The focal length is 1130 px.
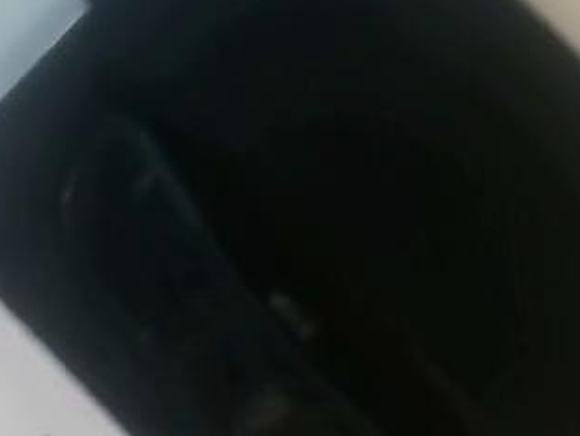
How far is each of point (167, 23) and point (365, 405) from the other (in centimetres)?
9.7

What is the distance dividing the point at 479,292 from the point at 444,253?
0.038ft

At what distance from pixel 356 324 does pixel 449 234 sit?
0.030 meters

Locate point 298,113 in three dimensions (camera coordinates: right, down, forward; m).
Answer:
(0.002, -0.023, 0.254)

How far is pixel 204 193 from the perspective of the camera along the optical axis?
0.868ft

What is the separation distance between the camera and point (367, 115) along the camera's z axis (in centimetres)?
24.8

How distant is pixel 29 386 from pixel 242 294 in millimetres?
77

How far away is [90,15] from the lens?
26.8 centimetres

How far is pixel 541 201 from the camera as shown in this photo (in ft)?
0.771

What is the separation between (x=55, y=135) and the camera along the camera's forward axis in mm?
274

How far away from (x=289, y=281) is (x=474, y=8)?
72 millimetres

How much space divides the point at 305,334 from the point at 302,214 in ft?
0.090

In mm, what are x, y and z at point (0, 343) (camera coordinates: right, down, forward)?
(-78, 34, 309)

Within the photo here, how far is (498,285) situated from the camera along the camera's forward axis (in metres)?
0.241

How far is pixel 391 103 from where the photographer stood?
0.806 ft

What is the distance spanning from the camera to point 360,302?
0.253m

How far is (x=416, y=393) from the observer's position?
0.818 ft

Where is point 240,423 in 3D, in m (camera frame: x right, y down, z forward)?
(-0.012, 0.048, 0.260)
